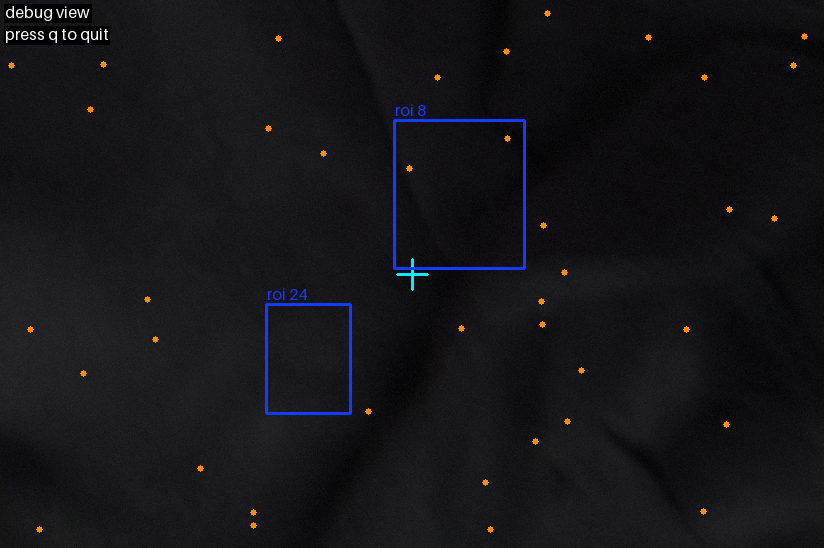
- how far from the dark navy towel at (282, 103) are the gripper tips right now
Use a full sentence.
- Measured at the fingertips, my distance to the dark navy towel at (282, 103) is 8.4 cm.
